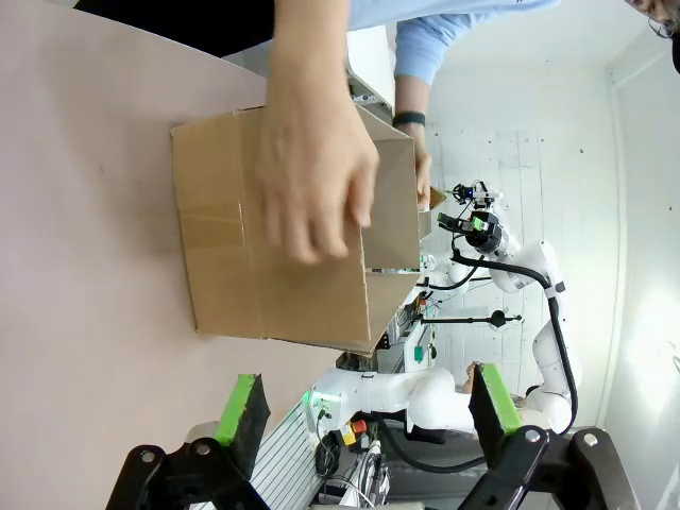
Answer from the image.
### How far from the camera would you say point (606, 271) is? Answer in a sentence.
In camera coordinates, point (606, 271) has a depth of 9.5 ft.

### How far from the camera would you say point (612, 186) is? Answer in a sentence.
In camera coordinates, point (612, 186) has a depth of 8.9 ft.

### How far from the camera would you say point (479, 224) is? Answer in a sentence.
In camera coordinates, point (479, 224) has a depth of 2.9 ft.

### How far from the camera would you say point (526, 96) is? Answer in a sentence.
In camera coordinates, point (526, 96) has a depth of 9.3 ft.

